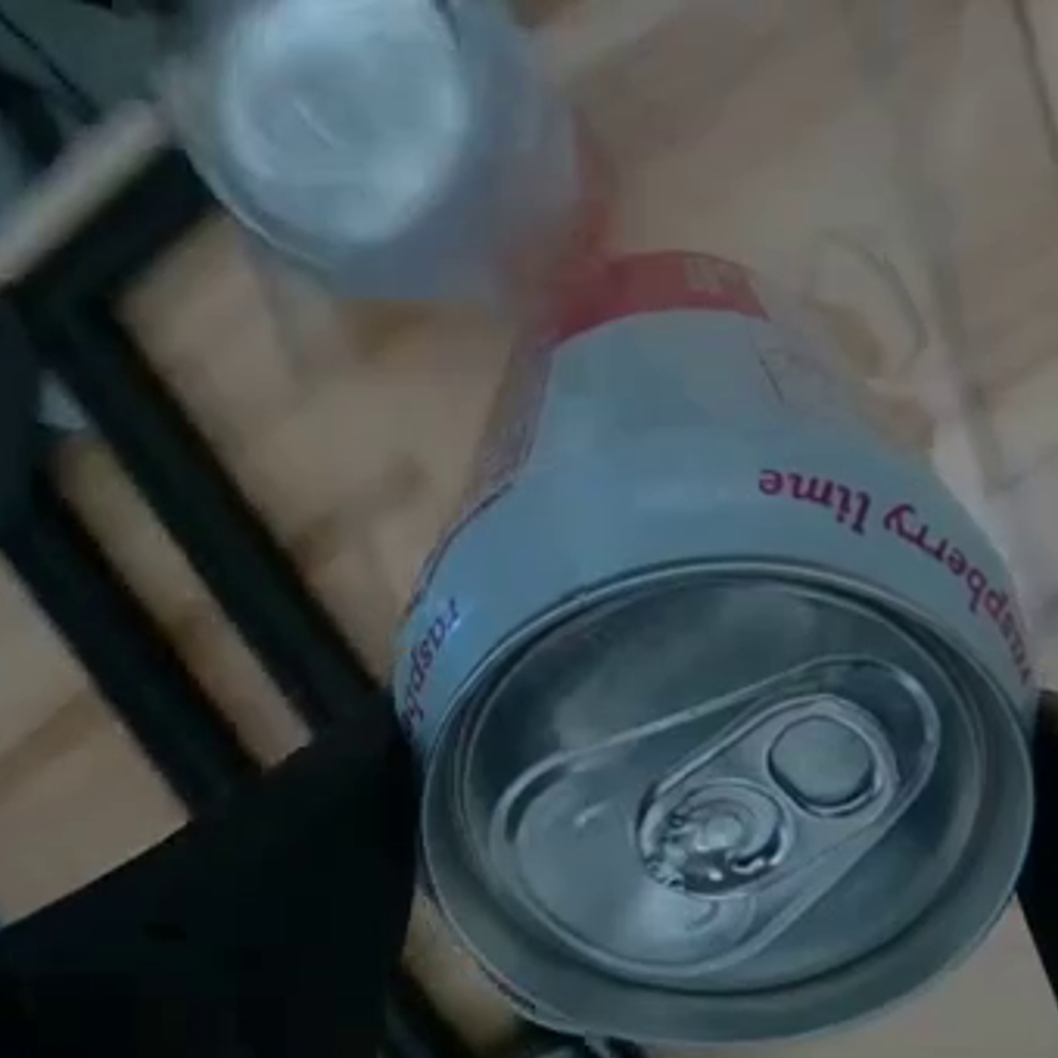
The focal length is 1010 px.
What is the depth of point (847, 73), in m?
0.280
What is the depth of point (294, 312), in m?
0.322
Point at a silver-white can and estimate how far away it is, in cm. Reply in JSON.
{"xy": [726, 732], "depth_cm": 8.4}
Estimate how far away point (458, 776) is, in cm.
8.7
